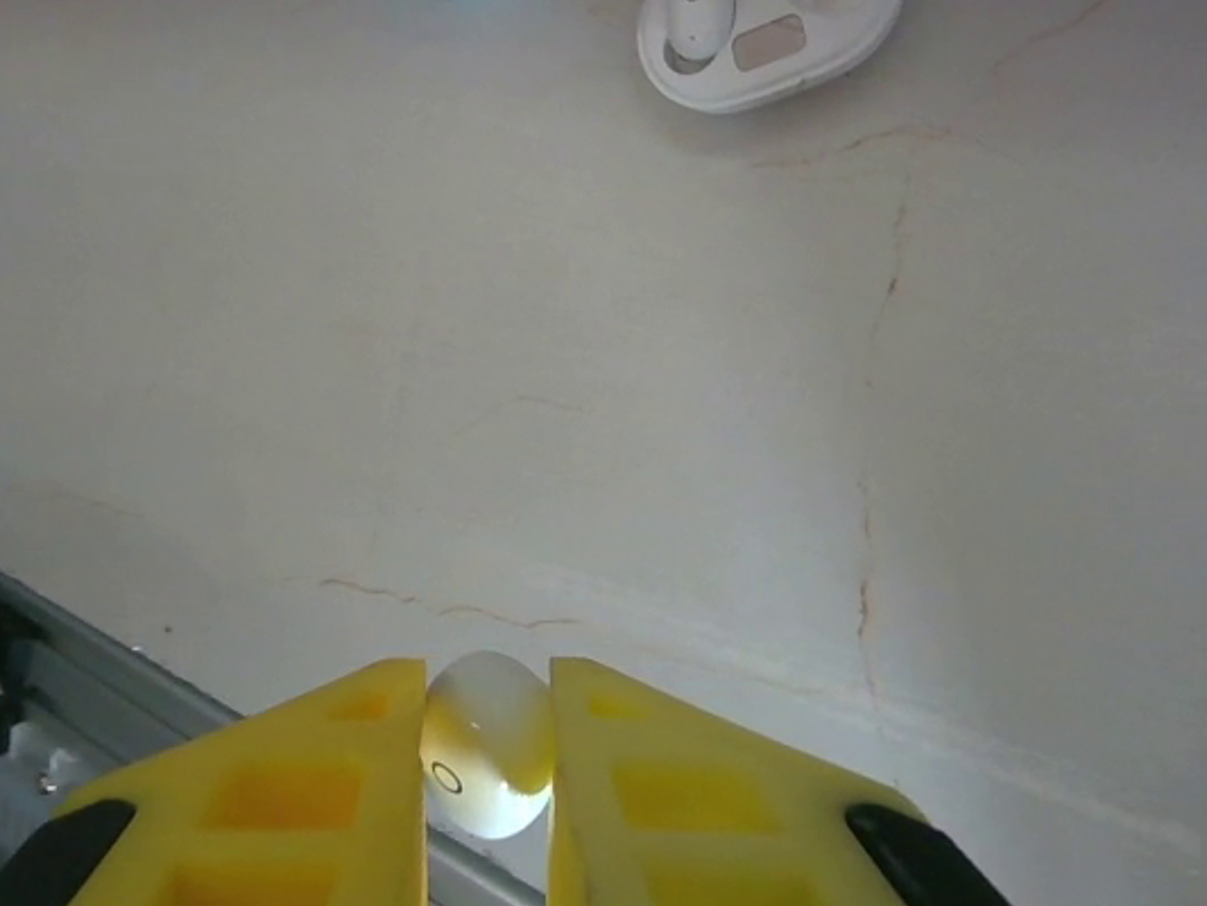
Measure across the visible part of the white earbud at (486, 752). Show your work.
Actual span: about 2.0 cm
Edges: (486, 651), (486, 839)
Apparent span = 839 - 651 = 188 px
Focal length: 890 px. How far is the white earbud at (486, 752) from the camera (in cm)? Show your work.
Depth = focal length * actual span / apparent span = 890 * 2.0 / 188 = 9.5 cm
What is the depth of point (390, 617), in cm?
28.9
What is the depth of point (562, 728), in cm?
7.5
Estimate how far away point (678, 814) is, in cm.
7.2
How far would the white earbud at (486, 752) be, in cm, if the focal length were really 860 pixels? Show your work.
Depth = focal length * actual span / apparent span = 860 * 2.0 / 188 = 9.1 cm
